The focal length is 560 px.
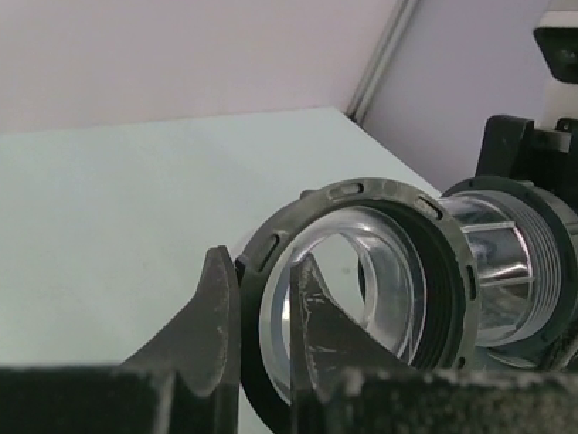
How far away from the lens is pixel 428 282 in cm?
15.3

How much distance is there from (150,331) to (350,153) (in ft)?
1.624

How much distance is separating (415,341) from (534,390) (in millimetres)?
120

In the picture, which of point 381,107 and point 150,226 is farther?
point 381,107

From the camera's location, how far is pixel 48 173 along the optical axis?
1.878 feet

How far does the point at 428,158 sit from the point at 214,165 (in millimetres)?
430

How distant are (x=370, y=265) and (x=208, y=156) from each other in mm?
582

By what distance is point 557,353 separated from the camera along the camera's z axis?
0.214m

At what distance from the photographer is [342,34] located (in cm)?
91.0

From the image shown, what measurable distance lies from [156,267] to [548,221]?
1.283ft

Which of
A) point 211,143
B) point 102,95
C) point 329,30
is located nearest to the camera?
point 102,95

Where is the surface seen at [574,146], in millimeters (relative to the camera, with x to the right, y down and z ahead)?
(132, -32, 257)

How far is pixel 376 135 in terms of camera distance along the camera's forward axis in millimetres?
1042

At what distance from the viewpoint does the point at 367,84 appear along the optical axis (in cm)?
102.0

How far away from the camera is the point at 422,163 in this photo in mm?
983

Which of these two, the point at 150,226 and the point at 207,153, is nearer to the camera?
the point at 150,226

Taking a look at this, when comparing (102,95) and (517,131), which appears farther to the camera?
(102,95)

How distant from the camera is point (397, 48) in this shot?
971 millimetres

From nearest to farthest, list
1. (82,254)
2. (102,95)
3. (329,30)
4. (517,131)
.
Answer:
(517,131) < (82,254) < (102,95) < (329,30)

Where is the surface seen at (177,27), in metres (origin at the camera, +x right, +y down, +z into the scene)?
(-0.140, -0.239, 0.689)

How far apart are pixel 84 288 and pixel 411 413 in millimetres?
481

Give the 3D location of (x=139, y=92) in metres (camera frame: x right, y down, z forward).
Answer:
(-0.194, -0.161, 0.717)

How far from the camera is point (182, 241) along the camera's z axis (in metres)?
0.573
